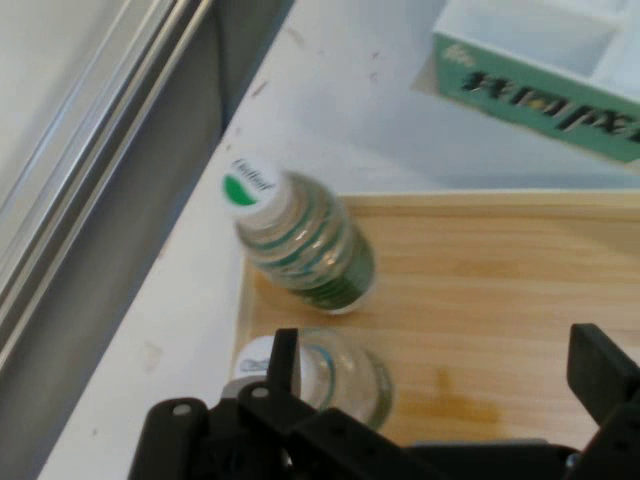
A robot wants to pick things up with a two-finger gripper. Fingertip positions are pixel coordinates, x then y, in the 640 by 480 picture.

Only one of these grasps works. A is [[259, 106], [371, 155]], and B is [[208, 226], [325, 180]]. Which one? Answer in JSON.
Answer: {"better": "B", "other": "misses"}

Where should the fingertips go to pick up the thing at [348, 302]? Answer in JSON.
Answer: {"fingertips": [[226, 262], [316, 159]]}

